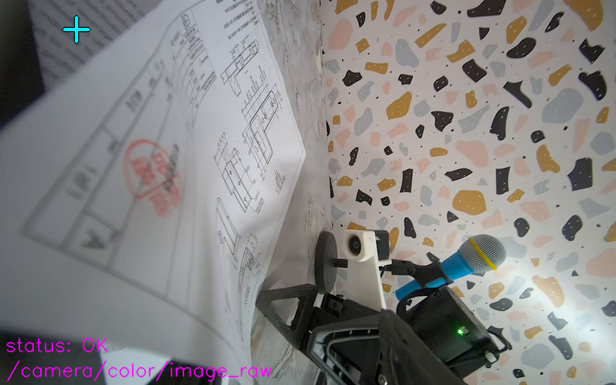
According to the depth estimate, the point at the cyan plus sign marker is 9.3 cm from the camera.
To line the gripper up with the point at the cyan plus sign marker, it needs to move 9.7 cm left.
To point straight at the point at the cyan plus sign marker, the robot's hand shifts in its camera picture up.
